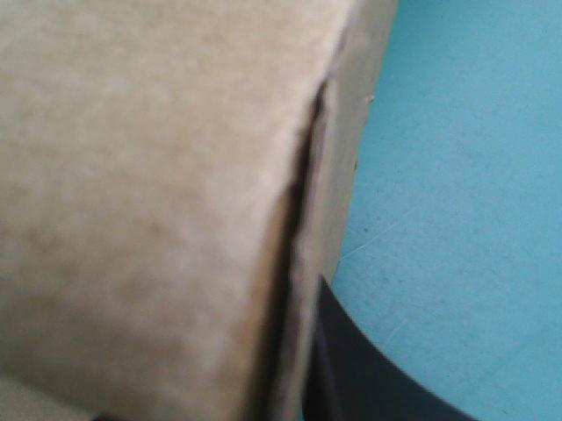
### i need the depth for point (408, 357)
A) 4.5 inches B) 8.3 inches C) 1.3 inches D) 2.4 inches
B) 8.3 inches

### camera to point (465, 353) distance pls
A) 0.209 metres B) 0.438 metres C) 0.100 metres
A) 0.209 metres

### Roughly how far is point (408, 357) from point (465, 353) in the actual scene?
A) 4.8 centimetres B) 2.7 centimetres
B) 2.7 centimetres

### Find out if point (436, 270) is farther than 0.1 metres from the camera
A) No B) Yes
B) Yes

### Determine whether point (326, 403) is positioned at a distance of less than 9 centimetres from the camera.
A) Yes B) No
A) Yes

